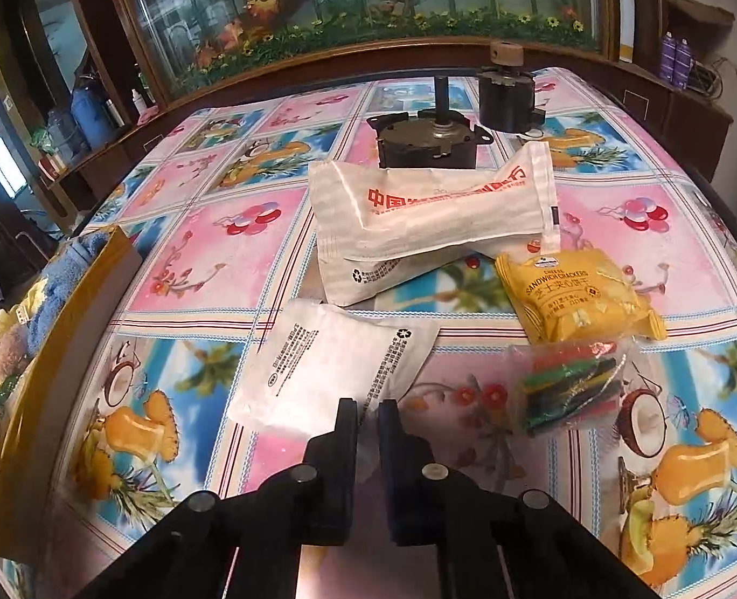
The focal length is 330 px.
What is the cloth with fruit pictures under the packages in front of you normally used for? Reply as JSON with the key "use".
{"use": "covering and protecting a table"}
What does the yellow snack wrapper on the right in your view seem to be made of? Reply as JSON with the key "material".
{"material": "plastic film"}
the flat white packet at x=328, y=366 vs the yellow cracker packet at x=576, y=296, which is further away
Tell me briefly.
The flat white packet is further away.
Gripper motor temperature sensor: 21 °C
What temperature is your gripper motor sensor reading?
21 °C
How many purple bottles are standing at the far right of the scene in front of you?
Two purple bottles
